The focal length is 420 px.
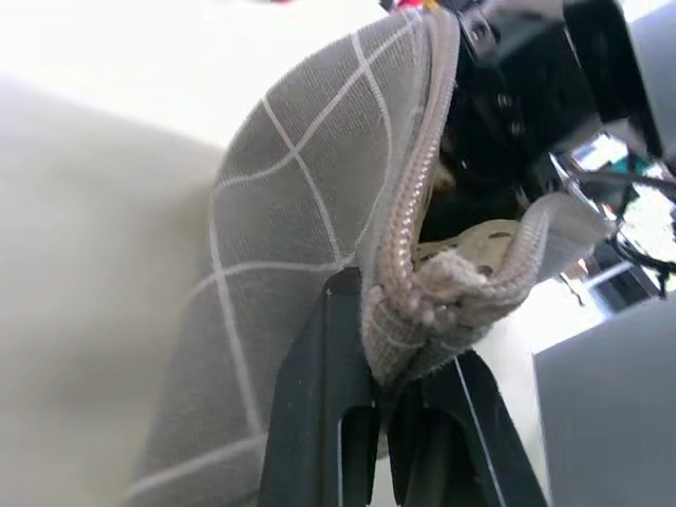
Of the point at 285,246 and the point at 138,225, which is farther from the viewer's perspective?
the point at 138,225

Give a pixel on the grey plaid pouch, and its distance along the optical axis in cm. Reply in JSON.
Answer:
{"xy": [296, 243], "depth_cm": 11.3}

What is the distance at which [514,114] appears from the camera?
14.5 cm

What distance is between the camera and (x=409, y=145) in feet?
0.248

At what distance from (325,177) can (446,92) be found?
0.043 m

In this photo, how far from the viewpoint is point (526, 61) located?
0.139m

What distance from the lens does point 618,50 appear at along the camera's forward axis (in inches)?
5.12

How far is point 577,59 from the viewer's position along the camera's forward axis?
5.40 inches

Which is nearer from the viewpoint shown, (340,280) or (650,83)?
(340,280)

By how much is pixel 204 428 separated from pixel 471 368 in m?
0.057

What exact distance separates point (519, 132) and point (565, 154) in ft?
0.071

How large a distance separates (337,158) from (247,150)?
39 mm

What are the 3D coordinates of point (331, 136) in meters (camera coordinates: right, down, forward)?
(-0.002, -0.033, 0.116)

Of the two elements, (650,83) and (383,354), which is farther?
(650,83)

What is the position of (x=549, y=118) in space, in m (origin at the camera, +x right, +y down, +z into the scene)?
(0.074, -0.048, 0.144)

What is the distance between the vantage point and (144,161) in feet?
0.580

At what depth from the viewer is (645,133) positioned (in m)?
0.134

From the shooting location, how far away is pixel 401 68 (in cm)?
9.9
